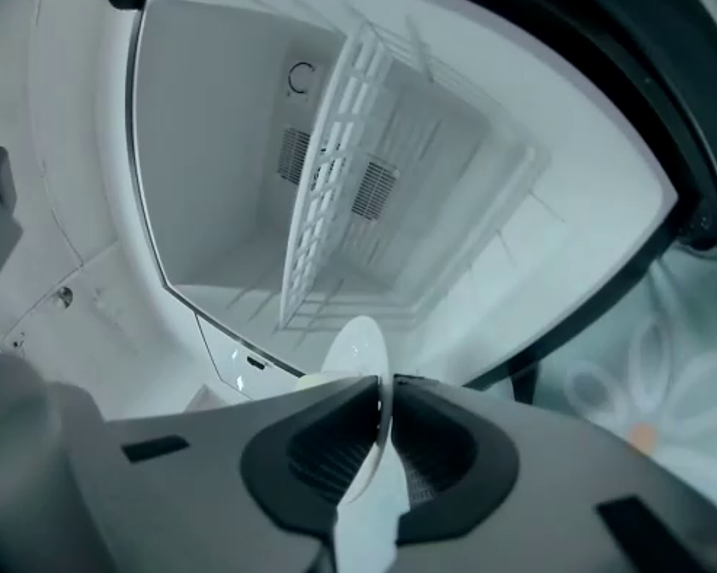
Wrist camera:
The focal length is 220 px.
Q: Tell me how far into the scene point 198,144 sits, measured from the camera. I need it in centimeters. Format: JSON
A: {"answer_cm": 20.9}
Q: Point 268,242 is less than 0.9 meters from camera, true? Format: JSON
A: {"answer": true}
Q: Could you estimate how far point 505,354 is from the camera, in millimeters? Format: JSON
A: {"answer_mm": 162}
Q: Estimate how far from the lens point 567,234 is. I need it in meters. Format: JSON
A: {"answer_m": 0.124}
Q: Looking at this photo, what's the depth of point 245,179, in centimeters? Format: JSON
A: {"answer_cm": 32.2}
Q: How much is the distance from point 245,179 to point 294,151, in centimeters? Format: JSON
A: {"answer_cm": 9.5}
